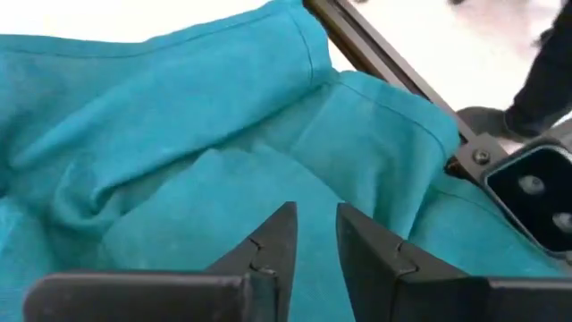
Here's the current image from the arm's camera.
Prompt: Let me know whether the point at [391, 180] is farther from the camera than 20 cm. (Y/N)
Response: N

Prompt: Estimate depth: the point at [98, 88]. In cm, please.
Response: Close to 17.2 cm.

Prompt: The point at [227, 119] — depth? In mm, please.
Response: It's 164 mm away.

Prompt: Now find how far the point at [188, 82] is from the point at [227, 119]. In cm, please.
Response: About 3.0 cm apart.

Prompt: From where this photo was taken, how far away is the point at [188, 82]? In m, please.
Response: That's 0.162 m.

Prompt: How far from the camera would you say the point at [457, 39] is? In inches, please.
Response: Approximately 44.4 in.

